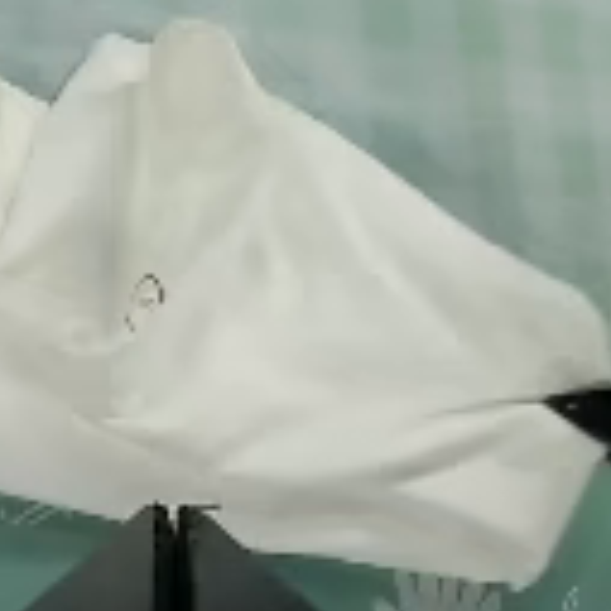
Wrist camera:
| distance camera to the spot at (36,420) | 42 centimetres |
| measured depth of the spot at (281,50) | 56 centimetres |
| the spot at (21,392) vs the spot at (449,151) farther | The spot at (449,151) |
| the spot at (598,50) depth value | 75 centimetres |
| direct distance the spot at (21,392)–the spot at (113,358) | 4 centimetres |
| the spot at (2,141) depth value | 44 centimetres |
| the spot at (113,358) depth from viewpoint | 44 centimetres |
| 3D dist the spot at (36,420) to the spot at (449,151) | 31 centimetres |
